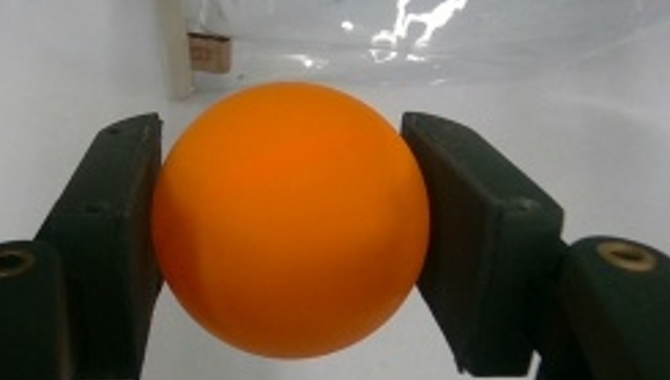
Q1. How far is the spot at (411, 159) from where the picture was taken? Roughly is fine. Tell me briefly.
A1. 10 centimetres from the camera.

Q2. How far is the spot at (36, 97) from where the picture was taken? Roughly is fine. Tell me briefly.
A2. 28 centimetres from the camera.

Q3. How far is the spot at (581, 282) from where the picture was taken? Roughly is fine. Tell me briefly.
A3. 7 centimetres from the camera.

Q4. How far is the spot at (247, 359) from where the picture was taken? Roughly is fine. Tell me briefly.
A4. 27 centimetres from the camera.

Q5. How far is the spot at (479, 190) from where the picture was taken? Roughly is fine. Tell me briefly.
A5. 9 centimetres from the camera.

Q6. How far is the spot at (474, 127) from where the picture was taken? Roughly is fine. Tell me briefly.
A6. 29 centimetres from the camera.

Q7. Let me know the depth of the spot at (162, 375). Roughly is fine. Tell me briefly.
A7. Roughly 27 centimetres from the viewpoint.

